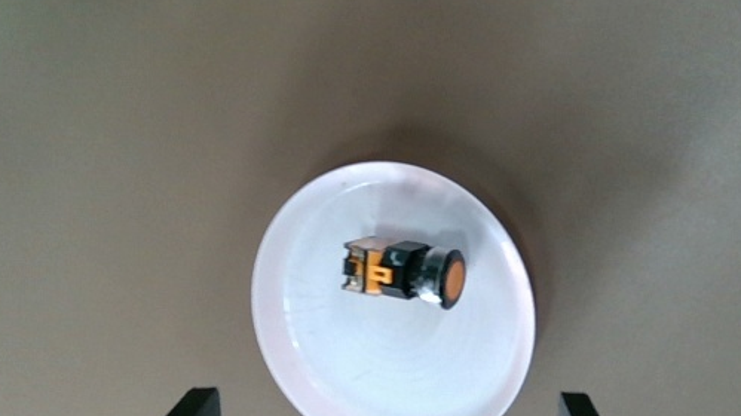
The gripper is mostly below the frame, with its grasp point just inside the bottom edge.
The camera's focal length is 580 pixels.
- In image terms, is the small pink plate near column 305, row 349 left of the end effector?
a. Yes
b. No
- a
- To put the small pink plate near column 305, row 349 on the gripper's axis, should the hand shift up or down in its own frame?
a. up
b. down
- b
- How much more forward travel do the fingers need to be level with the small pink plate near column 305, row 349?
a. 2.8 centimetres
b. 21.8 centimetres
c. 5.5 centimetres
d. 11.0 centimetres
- b
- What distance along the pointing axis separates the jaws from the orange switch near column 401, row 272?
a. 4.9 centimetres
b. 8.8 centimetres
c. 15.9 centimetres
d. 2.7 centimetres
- c
